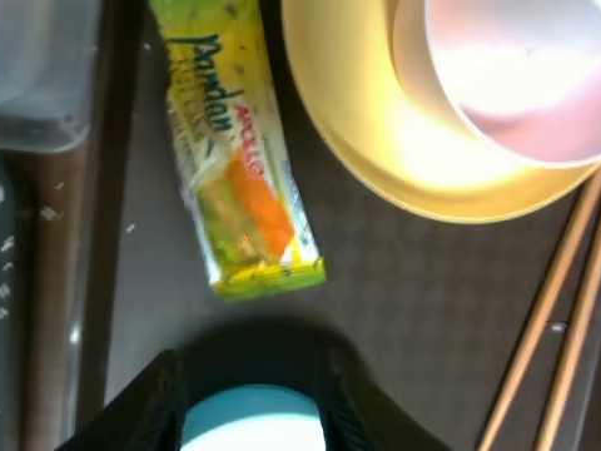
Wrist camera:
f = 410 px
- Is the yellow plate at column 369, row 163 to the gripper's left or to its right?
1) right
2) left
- 1) right
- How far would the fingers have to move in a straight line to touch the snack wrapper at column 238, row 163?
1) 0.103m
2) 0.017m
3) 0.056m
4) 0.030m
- 1) 0.103m
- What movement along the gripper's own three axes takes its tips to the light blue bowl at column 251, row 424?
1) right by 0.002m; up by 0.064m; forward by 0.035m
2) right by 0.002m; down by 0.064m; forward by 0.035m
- 2) right by 0.002m; down by 0.064m; forward by 0.035m
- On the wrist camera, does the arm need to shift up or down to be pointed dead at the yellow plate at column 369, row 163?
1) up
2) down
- 1) up
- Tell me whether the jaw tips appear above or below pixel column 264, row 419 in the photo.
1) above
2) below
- 1) above
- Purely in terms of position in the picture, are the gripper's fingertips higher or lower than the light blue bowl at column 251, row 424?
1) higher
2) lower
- 1) higher
